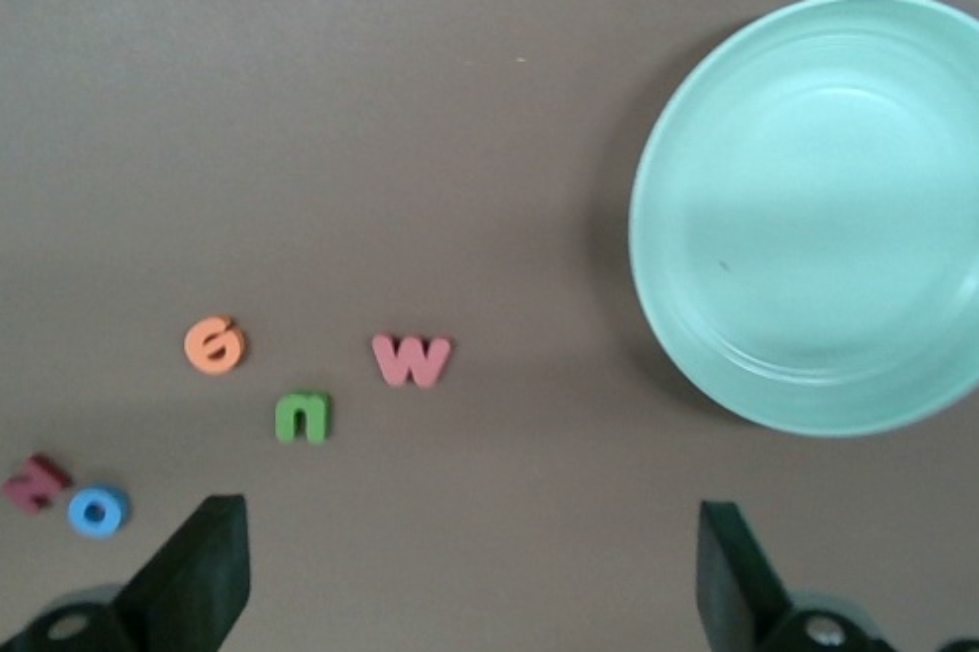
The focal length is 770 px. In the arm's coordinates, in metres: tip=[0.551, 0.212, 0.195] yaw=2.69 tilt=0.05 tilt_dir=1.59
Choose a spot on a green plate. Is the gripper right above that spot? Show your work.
Green plate: at (853, 195)
Where the gripper would land: (493, 296)
Gap right in the picture ≈ 0.169 m
Gap up in the picture ≈ 0.045 m
Picture right, in the arm's axes = (cos(yaw), sin(yaw)) = (cos(2.69), sin(2.69)) = (-0.900, 0.436)
Picture up, in the arm's axes = (-sin(yaw), cos(yaw)) = (-0.436, -0.900)
Move = gap right · picture right + gap up · picture up = 0.169 · (-0.900, 0.436) + 0.045 · (-0.436, -0.900) = (-0.172, 0.033) m
New position = tip + move = (0.551, 0.212) + (-0.172, 0.033) = (0.379, 0.245) m
Length of the move = √((-0.172)² + 0.033²) = 0.175 m
Lined up (within 0.02 m)? 0.175 ≥ 0.02, so no
